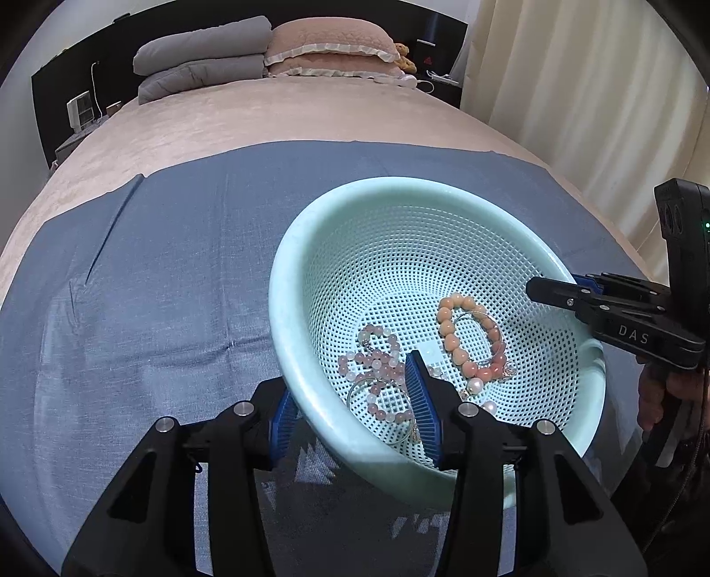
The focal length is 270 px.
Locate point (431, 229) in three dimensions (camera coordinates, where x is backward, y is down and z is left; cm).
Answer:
(-20.5, -4.6, -6.0)

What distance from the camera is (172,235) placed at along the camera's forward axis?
226 mm

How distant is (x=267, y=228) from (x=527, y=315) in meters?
0.24

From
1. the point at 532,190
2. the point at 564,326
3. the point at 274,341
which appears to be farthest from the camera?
the point at 532,190

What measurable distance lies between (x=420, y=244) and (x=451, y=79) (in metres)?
1.85

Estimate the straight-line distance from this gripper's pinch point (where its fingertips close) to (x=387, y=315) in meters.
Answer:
0.08

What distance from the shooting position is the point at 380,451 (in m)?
0.08

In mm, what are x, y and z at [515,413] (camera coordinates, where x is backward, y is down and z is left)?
(-155, 88, -114)

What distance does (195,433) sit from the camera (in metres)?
0.07

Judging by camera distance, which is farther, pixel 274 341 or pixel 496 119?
pixel 496 119

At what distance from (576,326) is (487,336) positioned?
7.5 centimetres

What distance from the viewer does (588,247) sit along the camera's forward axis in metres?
0.35

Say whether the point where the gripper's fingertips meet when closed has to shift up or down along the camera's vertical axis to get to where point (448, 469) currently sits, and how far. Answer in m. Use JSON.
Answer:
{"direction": "down", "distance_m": 0.017}

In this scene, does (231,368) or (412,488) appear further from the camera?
(231,368)

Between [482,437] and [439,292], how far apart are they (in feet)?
0.54

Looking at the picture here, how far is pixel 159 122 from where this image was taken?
48.5 cm

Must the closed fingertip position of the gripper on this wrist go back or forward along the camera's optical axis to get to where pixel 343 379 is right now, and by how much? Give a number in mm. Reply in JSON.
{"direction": "forward", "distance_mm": 35}

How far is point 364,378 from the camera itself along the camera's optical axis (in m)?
0.17

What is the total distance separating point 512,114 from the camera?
106.6 centimetres

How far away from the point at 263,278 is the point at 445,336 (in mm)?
147

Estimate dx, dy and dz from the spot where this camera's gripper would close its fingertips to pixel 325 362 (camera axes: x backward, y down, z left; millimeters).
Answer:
(-32, 10, 17)

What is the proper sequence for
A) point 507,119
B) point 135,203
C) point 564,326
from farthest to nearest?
1. point 507,119
2. point 135,203
3. point 564,326

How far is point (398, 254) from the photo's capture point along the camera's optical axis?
20.9 centimetres

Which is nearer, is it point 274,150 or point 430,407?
point 430,407

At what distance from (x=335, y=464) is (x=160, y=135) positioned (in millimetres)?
652

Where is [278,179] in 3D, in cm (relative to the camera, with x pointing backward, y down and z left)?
(-30.0, -13.0, 8.9)

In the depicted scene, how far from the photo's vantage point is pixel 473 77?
115.3cm
